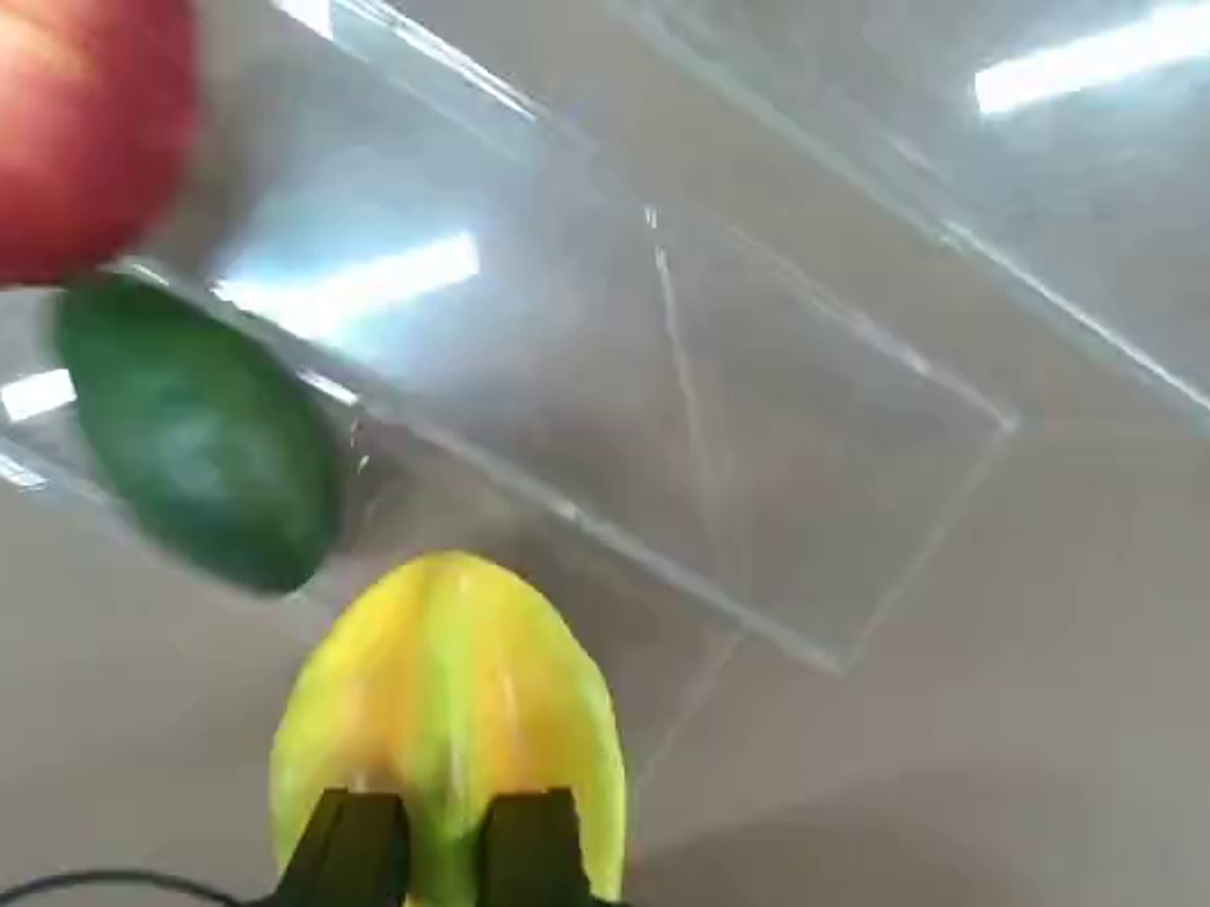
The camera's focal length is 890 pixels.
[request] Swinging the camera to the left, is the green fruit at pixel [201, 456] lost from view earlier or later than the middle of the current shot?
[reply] later
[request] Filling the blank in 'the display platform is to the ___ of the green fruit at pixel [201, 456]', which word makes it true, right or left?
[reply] right
